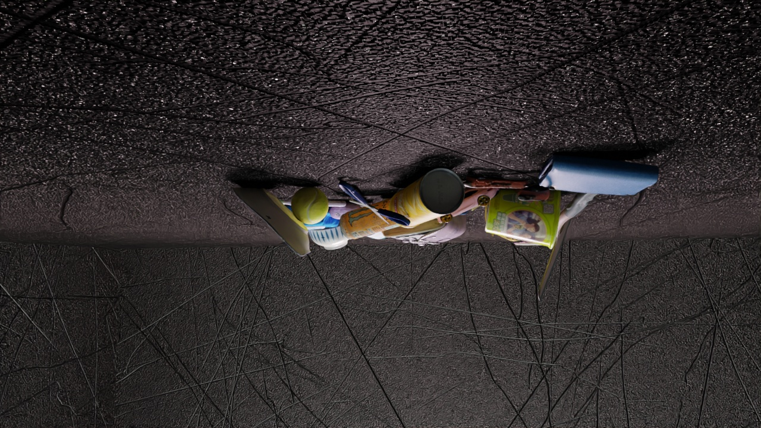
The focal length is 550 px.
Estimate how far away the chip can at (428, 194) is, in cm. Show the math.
Edge pixels: (399, 213), (457, 175)
Physical size across the line of sight ≈ 11.3 cm
Size in the image = sqrt((457 - 399)^2 + (213 - 175)^2) = 69 px
Depth = focal length * physical size / size in the image = 550 * 11.3 / 69 = 90.1 cm
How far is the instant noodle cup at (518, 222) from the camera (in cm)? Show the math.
Edge pixels: (484, 216), (559, 216)
Physical size across the line of sight ≈ 13.5 cm
Size in the image = 559 - 484 = 75 px
Depth = focal length * physical size / size in the image = 550 * 13.5 / 75 = 99.0 cm
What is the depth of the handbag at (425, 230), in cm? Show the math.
Edge pixels: (385, 238), (466, 217)
Physical size across the line of sight ≈ 18.1 cm
Size in the image = sqrt((466 - 385)^2 + (238 - 217)^2) = 84 px
Depth = focal length * physical size / size in the image = 550 * 18.1 / 84 = 118.5 cm
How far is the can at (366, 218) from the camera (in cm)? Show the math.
Edge pixels: (340, 223), (400, 209)
Physical size across the line of sight ≈ 12.3 cm
Size in the image = sqrt((400 - 340)^2 + (223 - 209)^2) = 62 px
Depth = focal length * physical size / size in the image = 550 * 12.3 / 62 = 109.1 cm
